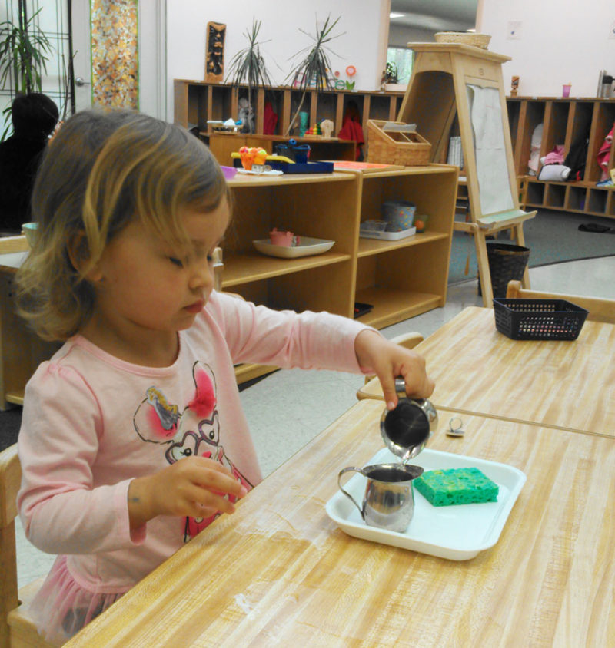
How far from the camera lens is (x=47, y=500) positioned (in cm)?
77

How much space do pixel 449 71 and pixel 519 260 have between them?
1145 millimetres

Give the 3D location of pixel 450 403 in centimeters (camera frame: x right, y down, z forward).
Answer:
(25, 14, 129)

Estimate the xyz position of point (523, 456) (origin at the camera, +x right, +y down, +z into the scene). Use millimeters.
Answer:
(313, 193, 1066)

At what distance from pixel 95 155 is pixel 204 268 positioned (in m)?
0.18

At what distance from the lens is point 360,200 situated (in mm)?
3467

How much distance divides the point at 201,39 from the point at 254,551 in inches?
313

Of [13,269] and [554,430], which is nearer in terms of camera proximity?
[554,430]

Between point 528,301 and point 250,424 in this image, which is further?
point 250,424

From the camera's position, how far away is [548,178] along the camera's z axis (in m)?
8.63

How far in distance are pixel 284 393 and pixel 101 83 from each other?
520 centimetres

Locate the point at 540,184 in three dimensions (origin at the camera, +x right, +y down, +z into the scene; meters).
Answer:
(2.87, -1.72, 9.06)

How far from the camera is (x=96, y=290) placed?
914 mm

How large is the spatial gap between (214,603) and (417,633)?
7.5 inches

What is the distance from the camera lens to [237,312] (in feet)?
3.86

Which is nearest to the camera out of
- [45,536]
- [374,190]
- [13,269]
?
[45,536]

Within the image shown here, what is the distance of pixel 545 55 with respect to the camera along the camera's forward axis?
29.3 ft

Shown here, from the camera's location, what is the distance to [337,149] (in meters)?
8.03

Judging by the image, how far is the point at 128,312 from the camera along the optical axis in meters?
0.89

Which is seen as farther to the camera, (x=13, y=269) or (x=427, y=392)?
(x=13, y=269)

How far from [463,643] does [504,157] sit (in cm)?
423

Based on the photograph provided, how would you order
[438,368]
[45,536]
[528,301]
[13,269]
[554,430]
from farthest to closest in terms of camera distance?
1. [13,269]
2. [528,301]
3. [438,368]
4. [554,430]
5. [45,536]

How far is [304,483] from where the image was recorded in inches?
37.4
